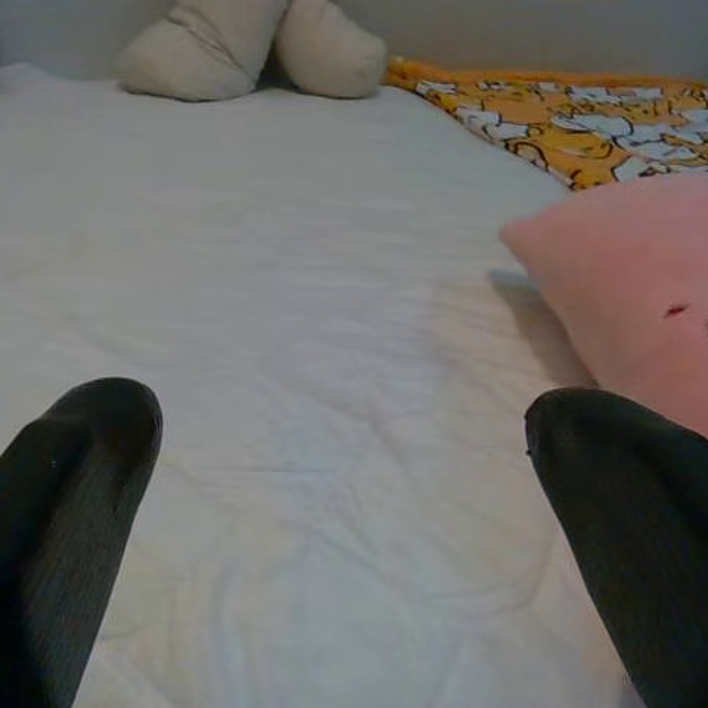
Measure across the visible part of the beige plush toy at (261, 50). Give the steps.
Actual size ≈ 43.7 cm
Edges: (124, 50), (385, 50)
Size in pixels = 385 − 124 = 261 px
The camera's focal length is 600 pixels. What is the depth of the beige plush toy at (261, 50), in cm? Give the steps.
Depth = focal length × actual size ÷ size in pixels = 600 × 43.7 ÷ 261 = 100.5 cm
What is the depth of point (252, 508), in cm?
31.1
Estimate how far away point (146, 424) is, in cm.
9.5
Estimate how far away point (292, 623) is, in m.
0.263
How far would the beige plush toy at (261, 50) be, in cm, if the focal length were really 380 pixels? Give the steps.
Depth = focal length × actual size ÷ size in pixels = 380 × 43.7 ÷ 261 = 63.6 cm
